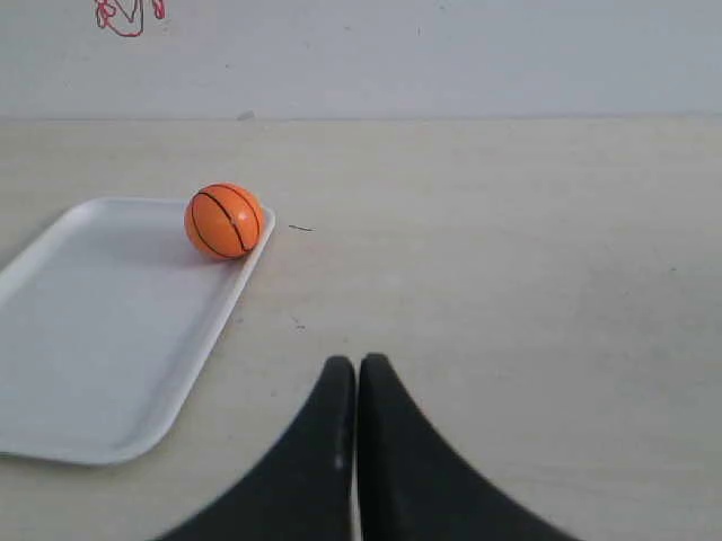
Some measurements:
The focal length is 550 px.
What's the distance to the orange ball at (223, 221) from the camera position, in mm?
412 millimeters from the camera.

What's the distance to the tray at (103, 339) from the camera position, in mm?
381 millimeters from the camera.

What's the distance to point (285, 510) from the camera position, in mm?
64 millimeters from the camera.

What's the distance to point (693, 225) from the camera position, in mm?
461 millimeters from the camera.

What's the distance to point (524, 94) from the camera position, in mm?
644 millimeters from the camera.

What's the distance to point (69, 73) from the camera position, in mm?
667 millimeters from the camera.

